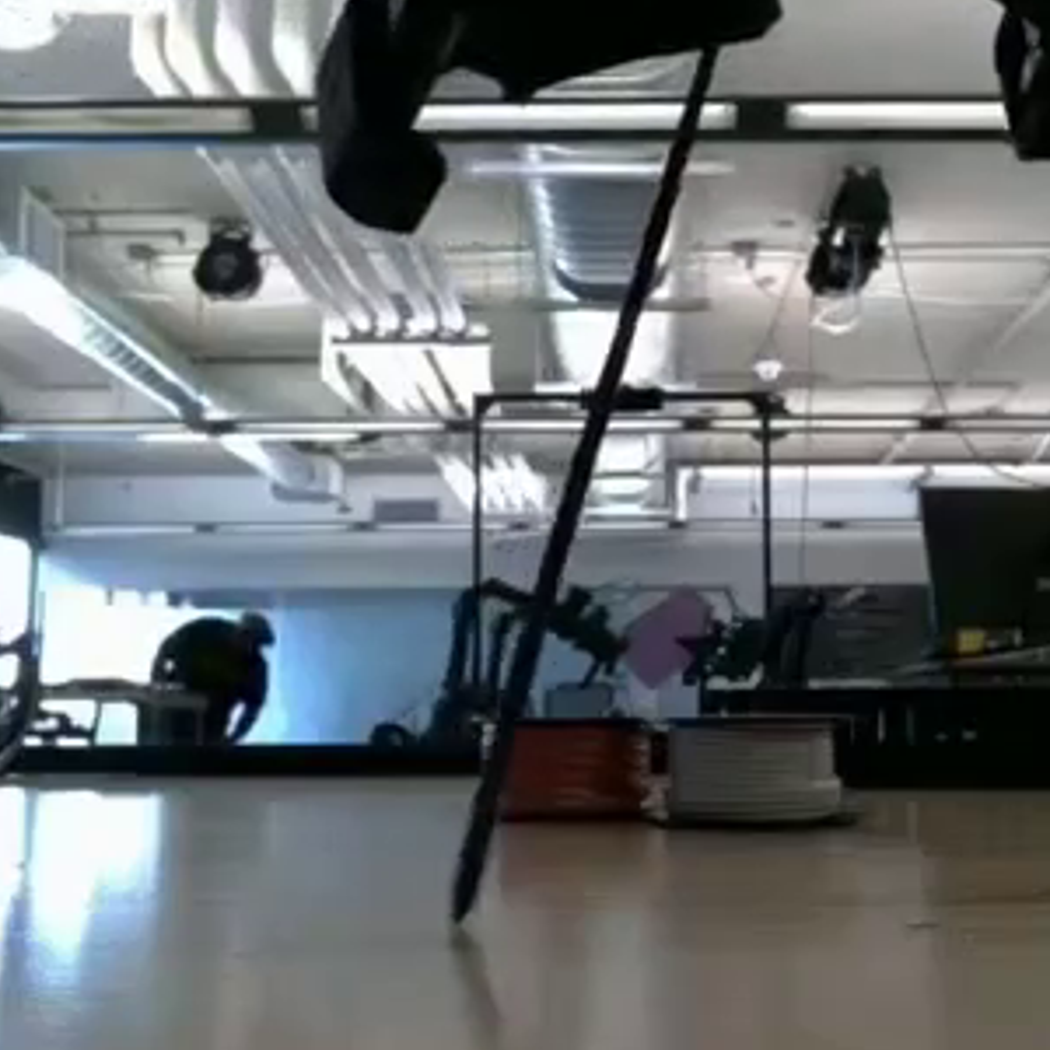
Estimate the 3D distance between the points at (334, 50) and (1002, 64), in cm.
25.6
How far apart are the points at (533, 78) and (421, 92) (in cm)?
4.6
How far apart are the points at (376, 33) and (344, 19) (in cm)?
1.2
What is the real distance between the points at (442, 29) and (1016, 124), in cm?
23.5
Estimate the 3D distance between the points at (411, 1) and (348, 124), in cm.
5.2
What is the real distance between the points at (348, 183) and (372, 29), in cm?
4.1
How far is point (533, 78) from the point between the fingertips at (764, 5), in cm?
7.7
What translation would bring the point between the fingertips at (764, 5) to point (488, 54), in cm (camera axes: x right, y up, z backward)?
-7.4, -2.7, 2.9
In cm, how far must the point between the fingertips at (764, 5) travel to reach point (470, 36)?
9.0
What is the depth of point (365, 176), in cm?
31.3
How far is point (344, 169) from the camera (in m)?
0.315
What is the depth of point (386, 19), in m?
0.304
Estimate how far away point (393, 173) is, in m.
0.310
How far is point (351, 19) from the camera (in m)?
0.310
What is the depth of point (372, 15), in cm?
31.4
